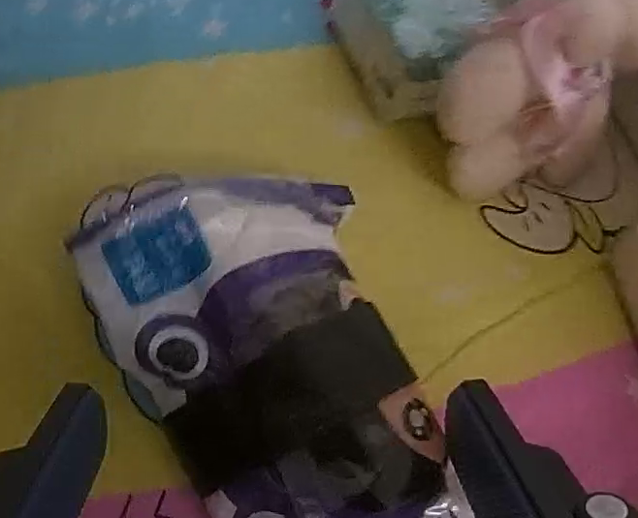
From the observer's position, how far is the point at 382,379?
0.374ft

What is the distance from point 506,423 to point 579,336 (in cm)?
7.7

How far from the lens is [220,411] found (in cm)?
11.6

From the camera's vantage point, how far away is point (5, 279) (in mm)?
142

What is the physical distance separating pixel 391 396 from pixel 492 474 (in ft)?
0.090

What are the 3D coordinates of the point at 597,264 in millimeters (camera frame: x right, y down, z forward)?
(88, 3, 174)

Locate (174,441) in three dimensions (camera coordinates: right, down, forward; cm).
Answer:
(-3.2, 4.1, 12.6)

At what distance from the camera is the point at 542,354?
0.156m

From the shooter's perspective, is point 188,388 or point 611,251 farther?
point 611,251

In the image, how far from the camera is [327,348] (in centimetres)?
11.5

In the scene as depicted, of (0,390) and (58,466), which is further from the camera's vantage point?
(0,390)

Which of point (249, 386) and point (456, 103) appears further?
point (456, 103)

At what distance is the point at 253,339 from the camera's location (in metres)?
0.118

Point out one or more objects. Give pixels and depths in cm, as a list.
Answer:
- pack [411,28]: 17.3 cm
- bear [537,70]: 14.4 cm

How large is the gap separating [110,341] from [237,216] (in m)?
0.041

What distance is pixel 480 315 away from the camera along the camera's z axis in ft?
0.525

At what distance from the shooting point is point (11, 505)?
7.3cm
